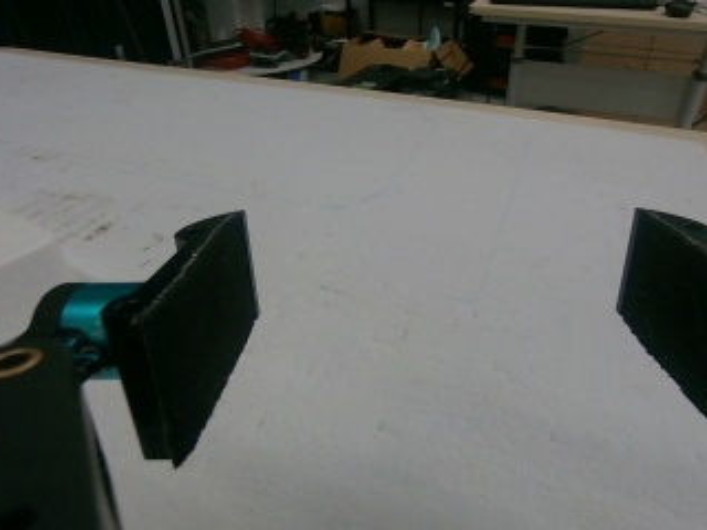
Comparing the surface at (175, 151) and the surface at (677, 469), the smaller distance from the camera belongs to the surface at (677, 469).
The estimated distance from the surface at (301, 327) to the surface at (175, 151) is 0.209 metres.
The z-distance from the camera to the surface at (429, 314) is 0.193 metres.
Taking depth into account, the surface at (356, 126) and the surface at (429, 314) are 0.224 metres apart.
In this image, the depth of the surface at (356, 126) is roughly 0.375 metres.
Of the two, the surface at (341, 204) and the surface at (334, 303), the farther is the surface at (341, 204).
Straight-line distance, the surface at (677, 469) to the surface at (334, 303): 0.131 metres.
